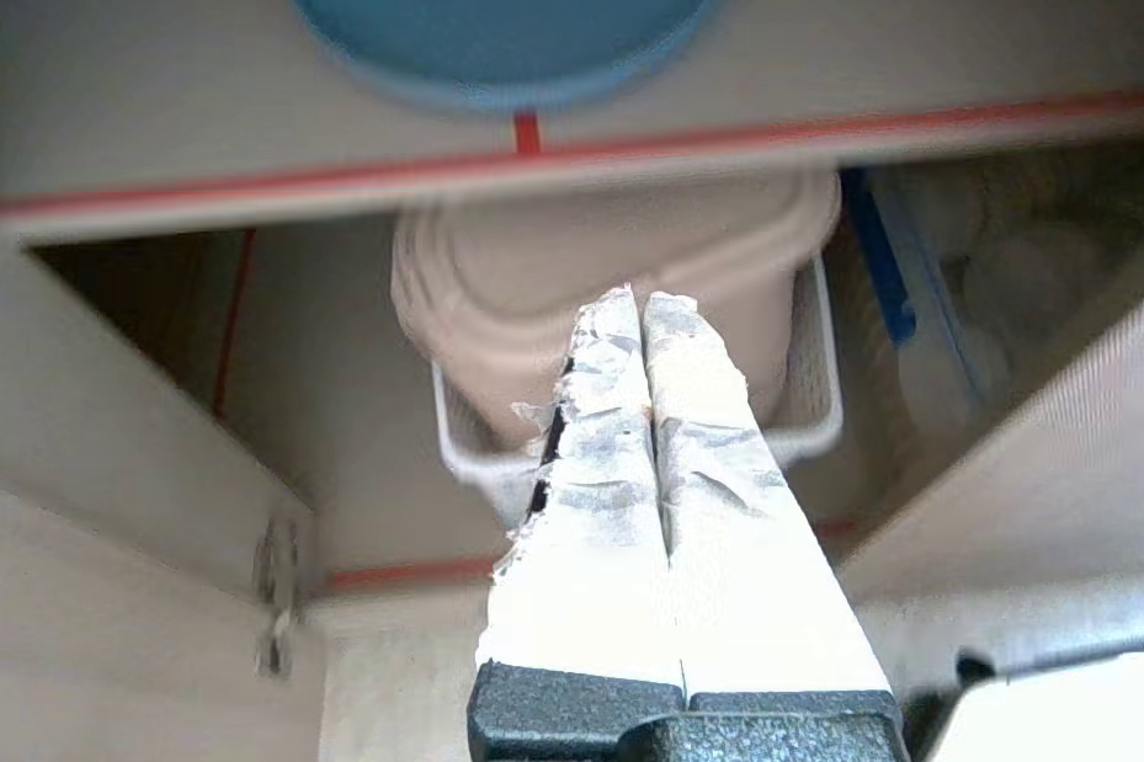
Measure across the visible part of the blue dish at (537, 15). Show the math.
Actual span ≈ 17.1 cm
Edges: (302, 15), (707, 15)
Span in pixels = 707 − 302 = 405 px
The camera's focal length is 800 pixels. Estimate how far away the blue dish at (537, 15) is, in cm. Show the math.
Depth = focal length × actual span ÷ span in pixels = 800 × 17.1 ÷ 405 = 33.8 cm
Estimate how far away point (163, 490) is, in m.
0.433
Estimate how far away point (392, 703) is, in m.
0.688
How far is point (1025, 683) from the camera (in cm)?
46.7
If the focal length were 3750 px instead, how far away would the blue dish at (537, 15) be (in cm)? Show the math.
Depth = focal length × actual span ÷ span in pixels = 3750 × 17.1 ÷ 405 = 158.3 cm
